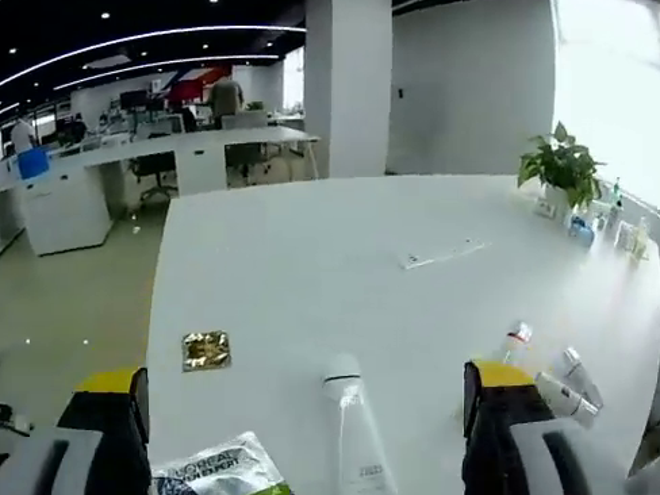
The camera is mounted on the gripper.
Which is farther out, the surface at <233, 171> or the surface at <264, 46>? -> My answer is the surface at <264, 46>.
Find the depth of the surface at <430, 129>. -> The surface at <430, 129> sits about 2.94 m away.
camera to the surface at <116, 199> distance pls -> 2.23 m or so.
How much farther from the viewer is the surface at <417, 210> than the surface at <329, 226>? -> by 0.14 m
